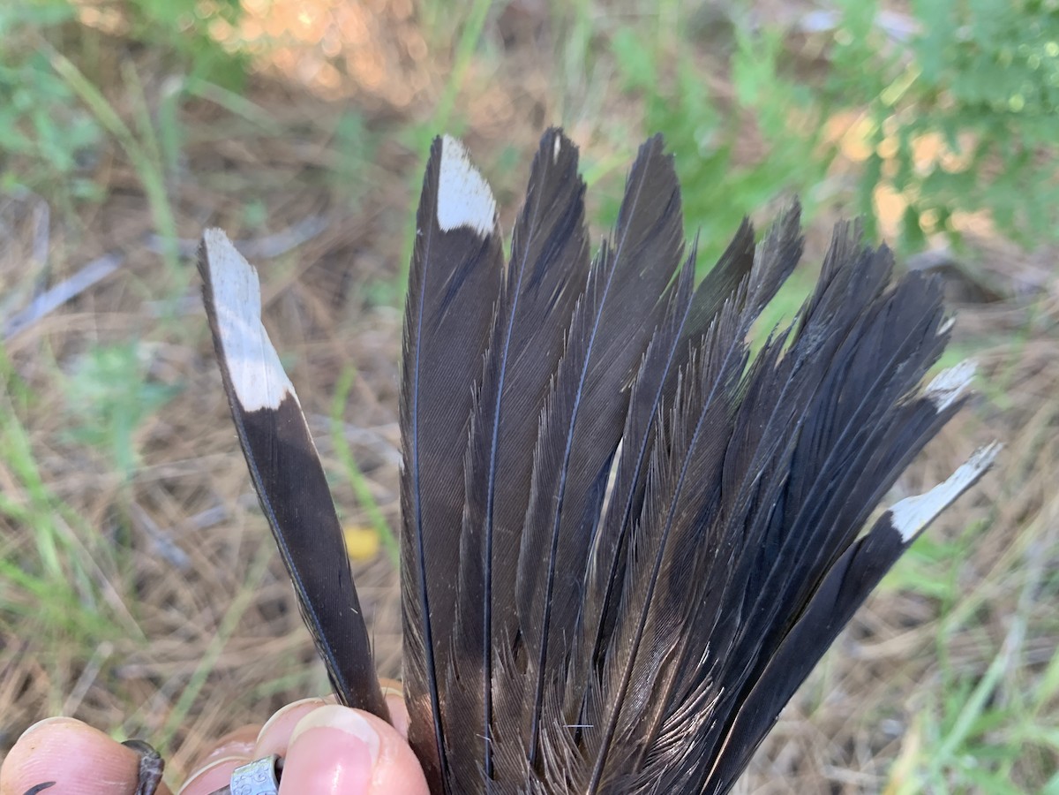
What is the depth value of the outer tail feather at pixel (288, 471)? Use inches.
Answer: About 4.3 in.
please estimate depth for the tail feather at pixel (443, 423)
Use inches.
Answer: About 4.4 in.
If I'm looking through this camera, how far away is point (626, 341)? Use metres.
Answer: About 0.108 m.
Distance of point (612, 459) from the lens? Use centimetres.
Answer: About 11.0 cm.
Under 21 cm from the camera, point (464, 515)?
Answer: Yep.
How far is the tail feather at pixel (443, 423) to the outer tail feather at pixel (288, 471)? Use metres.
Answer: About 0.021 m.
